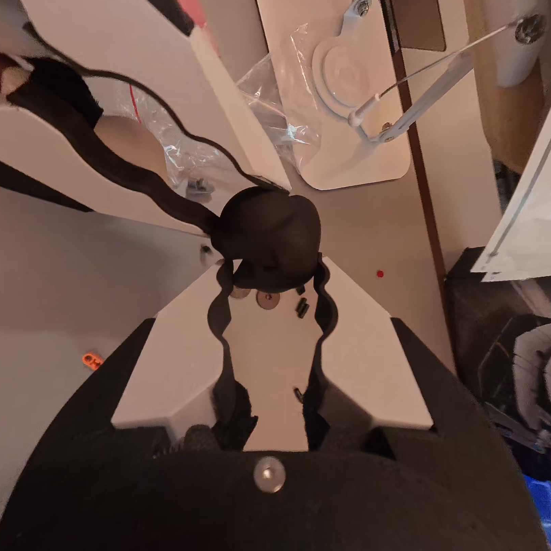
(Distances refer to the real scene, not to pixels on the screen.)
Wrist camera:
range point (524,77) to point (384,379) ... 7.5 in
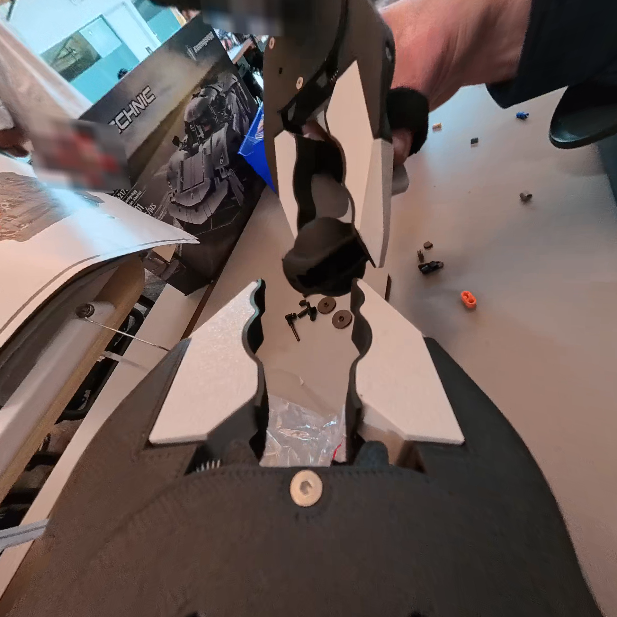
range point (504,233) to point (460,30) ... 6.8 in
